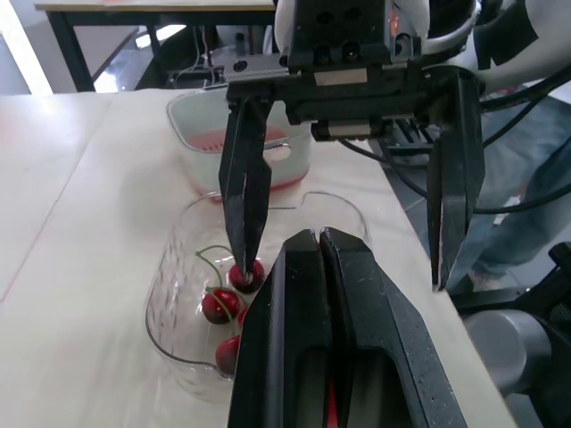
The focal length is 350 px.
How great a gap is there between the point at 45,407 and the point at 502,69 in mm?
341

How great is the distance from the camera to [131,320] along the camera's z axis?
0.932 feet

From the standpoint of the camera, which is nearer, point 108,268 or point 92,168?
point 108,268

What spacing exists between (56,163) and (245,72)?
0.421 meters

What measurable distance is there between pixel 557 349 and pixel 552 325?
0.076 ft

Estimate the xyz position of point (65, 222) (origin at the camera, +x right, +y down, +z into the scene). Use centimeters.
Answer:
(-23.7, 0.8, 37.3)

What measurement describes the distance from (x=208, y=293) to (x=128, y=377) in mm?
81

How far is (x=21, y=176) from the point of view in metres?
0.434

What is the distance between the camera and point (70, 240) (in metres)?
0.353

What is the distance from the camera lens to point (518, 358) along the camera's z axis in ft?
1.213

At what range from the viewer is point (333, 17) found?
0.398 ft

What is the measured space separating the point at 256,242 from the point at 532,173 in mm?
988

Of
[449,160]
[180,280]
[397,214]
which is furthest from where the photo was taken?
[397,214]

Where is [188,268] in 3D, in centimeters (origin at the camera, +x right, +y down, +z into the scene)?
(-8.8, 4.9, 31.5)

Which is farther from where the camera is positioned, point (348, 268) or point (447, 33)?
point (447, 33)

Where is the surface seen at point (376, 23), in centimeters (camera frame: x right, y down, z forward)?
(3.1, -6.5, 11.9)

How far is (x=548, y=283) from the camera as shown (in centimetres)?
38.1

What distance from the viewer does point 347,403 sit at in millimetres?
62

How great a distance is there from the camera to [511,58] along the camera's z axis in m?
0.162

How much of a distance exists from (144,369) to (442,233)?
0.769 feet

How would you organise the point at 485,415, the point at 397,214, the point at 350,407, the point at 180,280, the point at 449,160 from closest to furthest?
the point at 350,407 < the point at 449,160 < the point at 485,415 < the point at 180,280 < the point at 397,214

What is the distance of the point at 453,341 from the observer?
27.5 centimetres

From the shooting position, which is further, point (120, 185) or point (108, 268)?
point (120, 185)
